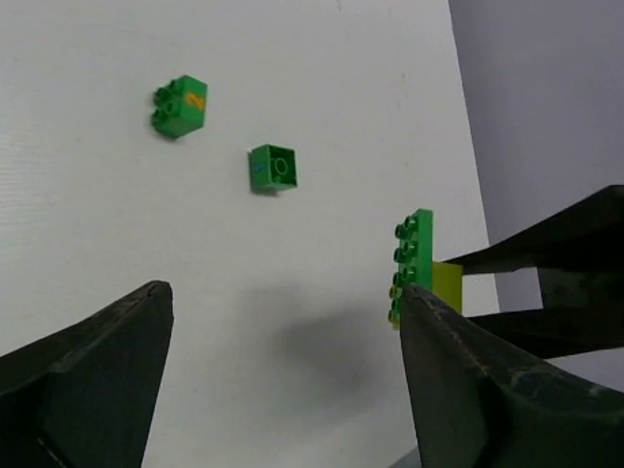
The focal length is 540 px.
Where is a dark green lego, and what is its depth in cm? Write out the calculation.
Position in the image: (181, 101)
Opposite edges: (177, 138), (181, 77)
Size in pixels = √((181 - 177)² + (138 - 77)²) = 61 px
Real size ≈ 4.2 cm
Depth = focal length · real size / size in pixels = 540 · 4.2 / 61 = 37.2 cm
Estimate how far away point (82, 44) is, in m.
0.34
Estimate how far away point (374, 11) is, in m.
0.61
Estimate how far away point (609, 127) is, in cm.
69.7
